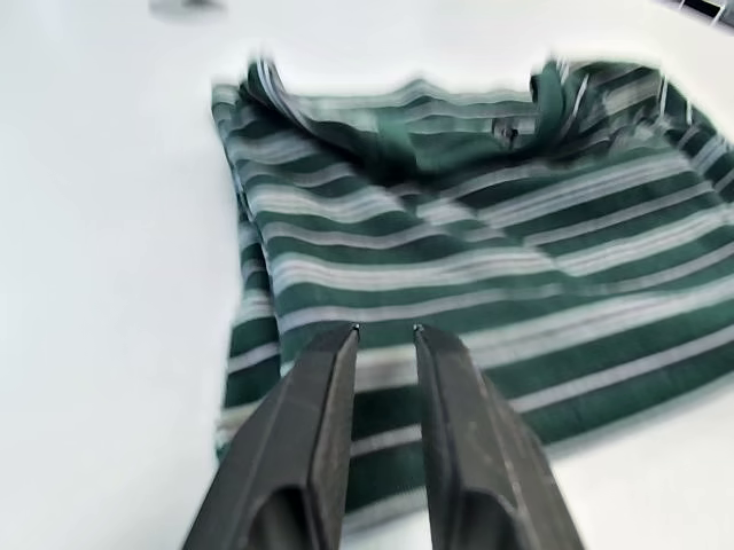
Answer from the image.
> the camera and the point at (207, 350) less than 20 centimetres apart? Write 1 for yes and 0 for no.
1
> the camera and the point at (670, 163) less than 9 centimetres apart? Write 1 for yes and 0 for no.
0
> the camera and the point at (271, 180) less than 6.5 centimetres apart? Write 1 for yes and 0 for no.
0
